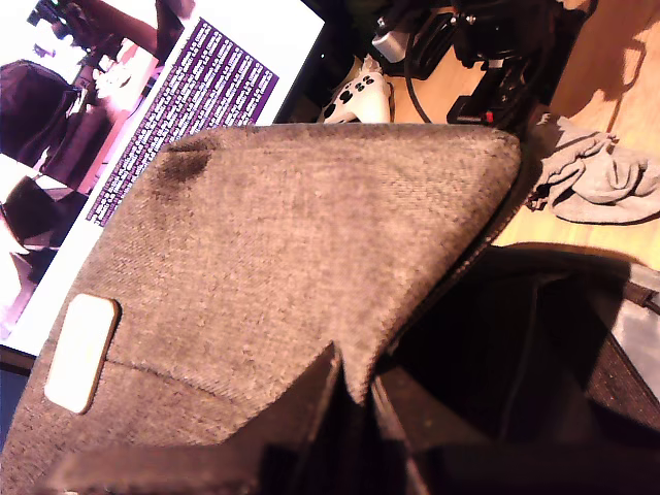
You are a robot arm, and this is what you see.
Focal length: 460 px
(1) distance from camera to the surface at (438,201)?
a: 12.0 centimeters
b: 8.3 centimeters
Solution: a
(2) distance from camera to the surface at (486,200)?
a: 19.4 centimeters
b: 11.4 centimeters
Solution: b
(3) distance from camera to the surface at (330,78)?
a: 42.9 centimeters
b: 70.7 centimeters
c: 116.3 centimeters
d: 191.4 centimeters
Solution: b
(4) distance from camera to the surface at (505,60)?
a: 33.3 centimeters
b: 104.7 centimeters
c: 59.1 centimeters
Solution: a
(5) distance from camera to the surface at (469,184)?
a: 25.3 centimeters
b: 119.2 centimeters
c: 55.0 centimeters
d: 11.7 centimeters
Solution: d
(6) distance from camera to the surface at (594,129)?
a: 112.5 centimeters
b: 23.2 centimeters
c: 39.3 centimeters
d: 66.5 centimeters
Solution: c
(7) What distance is the surface at (269,420) from the camera at?
a: 15.5 centimeters
b: 8.8 centimeters
Solution: b
